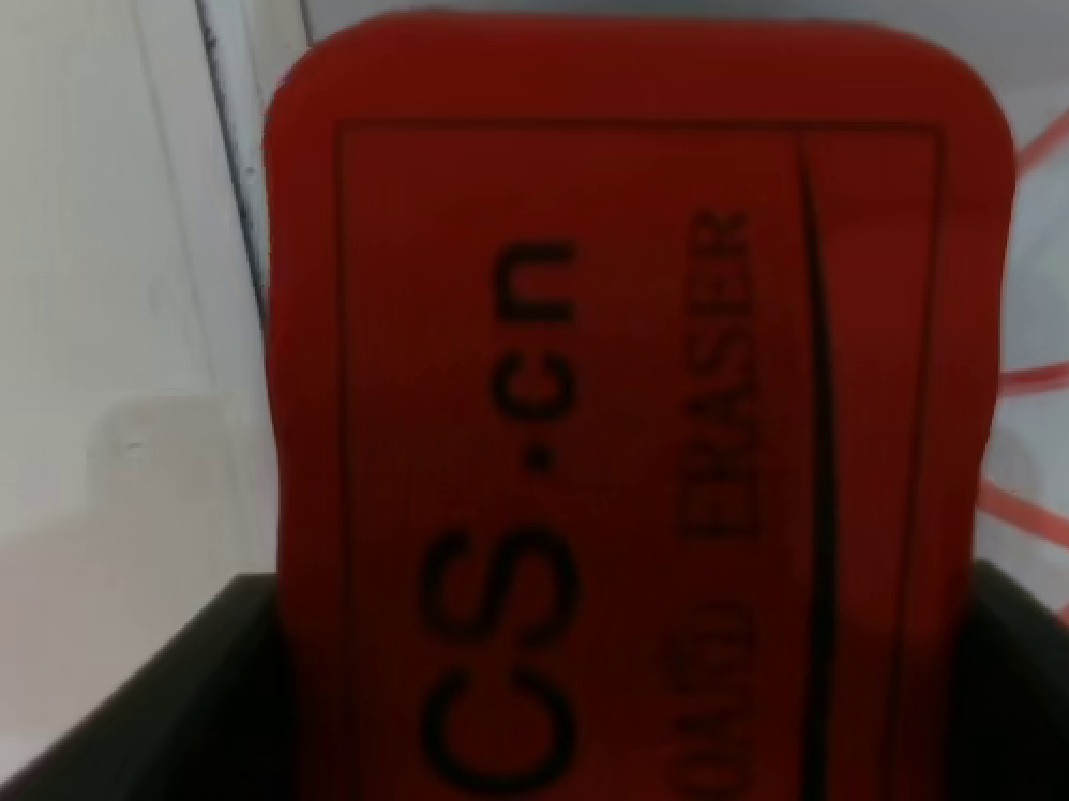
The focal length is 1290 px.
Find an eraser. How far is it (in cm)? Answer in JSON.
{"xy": [630, 416], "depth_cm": 9.1}
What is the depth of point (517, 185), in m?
0.089
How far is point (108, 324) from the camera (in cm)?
13.1
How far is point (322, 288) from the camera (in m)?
0.089
